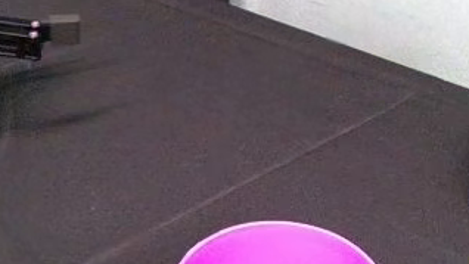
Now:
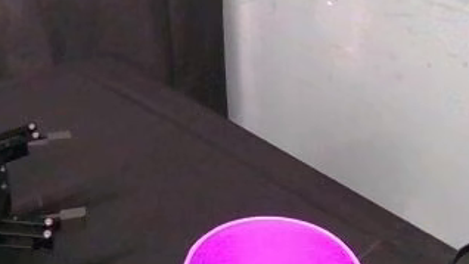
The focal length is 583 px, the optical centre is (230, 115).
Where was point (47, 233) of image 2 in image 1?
[34, 34]
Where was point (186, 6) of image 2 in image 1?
out of view
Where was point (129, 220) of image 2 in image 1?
[127, 79]
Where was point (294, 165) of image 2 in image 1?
[310, 38]
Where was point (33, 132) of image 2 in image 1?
out of view
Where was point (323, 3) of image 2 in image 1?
out of view
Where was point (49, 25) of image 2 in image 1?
out of view
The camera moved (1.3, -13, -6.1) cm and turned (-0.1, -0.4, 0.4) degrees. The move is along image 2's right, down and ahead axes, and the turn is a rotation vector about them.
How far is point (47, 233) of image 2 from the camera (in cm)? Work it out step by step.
In image 1: (34, 34)
Lens distortion: small
Corrected for the turn = (34, 34) rotated by (0.1, 0.4, -0.4) degrees = (38, 35)
Shift in y = 35 - 233 = -198 px
Pixels from centre = 35 - 115 = -80 px
Depth = (focal length * move down - pixels from centre * move ahead) / shift = (583 * (-13) - (-80) * (-6.1)) / (-198) = (-7579 - 488) / (-198) = -8067 / (-198) = 40.7 cm
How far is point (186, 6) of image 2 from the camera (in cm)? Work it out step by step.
In image 1: out of view, so can't triangulate
Depth ≈ 97.2 cm
